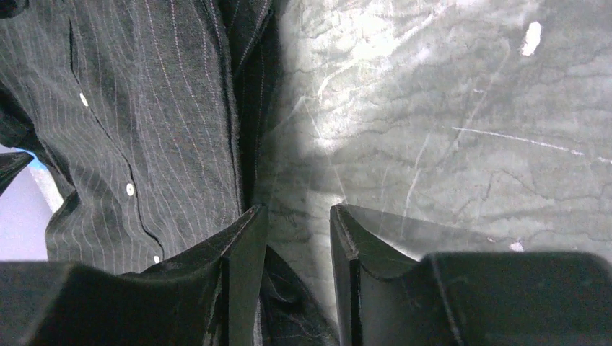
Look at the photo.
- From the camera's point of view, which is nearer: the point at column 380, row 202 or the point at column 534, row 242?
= point at column 534, row 242
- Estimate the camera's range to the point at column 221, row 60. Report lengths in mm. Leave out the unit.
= 132
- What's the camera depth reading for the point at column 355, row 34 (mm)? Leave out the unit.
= 113
